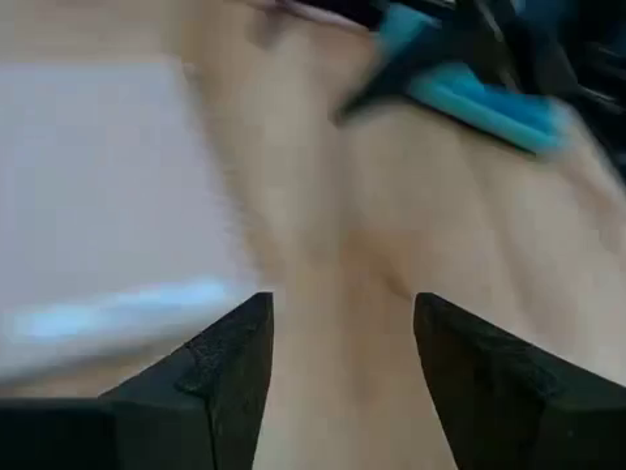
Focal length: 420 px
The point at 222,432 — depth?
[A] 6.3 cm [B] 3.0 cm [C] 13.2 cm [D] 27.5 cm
A
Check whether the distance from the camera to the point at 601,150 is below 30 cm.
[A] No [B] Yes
A
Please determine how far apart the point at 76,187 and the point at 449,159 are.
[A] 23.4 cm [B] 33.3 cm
A
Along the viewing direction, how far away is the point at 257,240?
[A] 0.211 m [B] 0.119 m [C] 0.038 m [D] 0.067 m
A
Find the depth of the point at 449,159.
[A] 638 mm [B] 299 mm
B
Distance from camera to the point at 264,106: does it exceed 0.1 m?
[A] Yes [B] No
A
